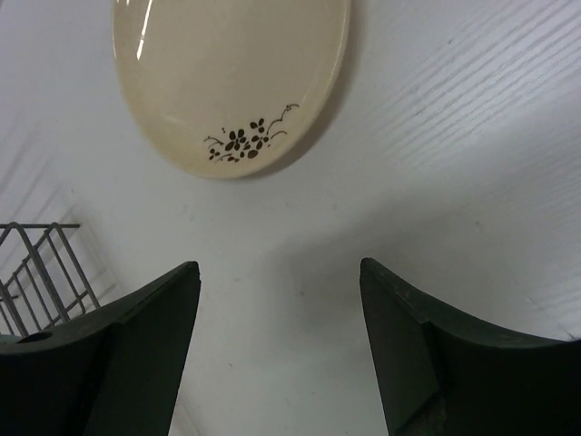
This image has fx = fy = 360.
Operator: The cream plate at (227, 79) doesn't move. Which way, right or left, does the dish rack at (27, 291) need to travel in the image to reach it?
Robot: right
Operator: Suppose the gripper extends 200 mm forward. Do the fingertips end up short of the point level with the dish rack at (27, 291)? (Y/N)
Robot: N
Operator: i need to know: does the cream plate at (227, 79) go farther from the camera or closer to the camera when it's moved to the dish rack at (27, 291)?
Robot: farther
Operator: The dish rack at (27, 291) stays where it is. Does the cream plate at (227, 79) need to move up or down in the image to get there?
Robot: down
